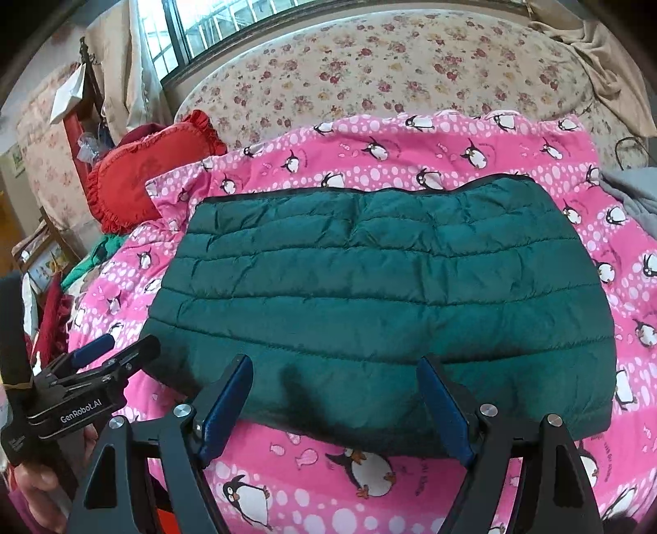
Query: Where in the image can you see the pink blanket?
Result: [451, 139]
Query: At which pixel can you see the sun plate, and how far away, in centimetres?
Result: The camera can't see the sun plate from here.
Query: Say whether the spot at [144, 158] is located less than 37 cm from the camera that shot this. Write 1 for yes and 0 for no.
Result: 0
